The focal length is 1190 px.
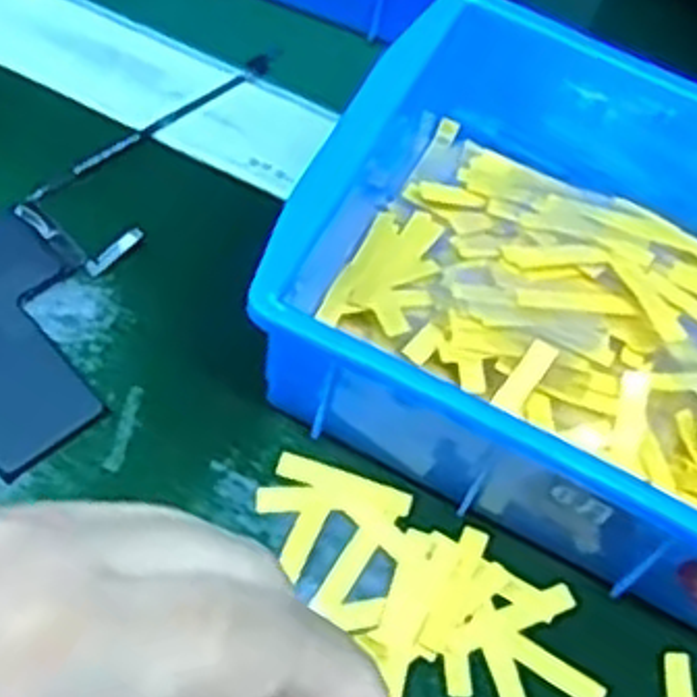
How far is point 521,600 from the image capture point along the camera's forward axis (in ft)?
1.111

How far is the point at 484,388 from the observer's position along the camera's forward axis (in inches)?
13.56

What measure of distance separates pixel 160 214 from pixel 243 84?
65 mm

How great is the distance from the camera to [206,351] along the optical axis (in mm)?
367

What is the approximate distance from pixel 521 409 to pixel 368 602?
0.228ft

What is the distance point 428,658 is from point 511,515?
5.1 centimetres

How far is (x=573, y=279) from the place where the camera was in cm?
36.6

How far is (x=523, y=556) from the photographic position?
34.7cm

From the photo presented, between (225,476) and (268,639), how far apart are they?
0.162 m

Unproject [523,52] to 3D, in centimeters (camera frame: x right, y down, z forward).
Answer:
(5.5, -9.4, 38.9)

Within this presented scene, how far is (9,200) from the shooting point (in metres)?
0.378

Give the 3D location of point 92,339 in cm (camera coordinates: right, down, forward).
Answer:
(-7.9, -0.3, 36.2)

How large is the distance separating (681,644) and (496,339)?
0.323ft

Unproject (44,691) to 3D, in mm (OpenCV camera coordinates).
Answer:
(-43, 49, 165)

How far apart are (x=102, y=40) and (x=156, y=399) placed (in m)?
0.147

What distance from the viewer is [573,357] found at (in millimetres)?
350

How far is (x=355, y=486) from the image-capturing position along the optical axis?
13.77 inches

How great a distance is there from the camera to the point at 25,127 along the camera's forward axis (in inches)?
15.56
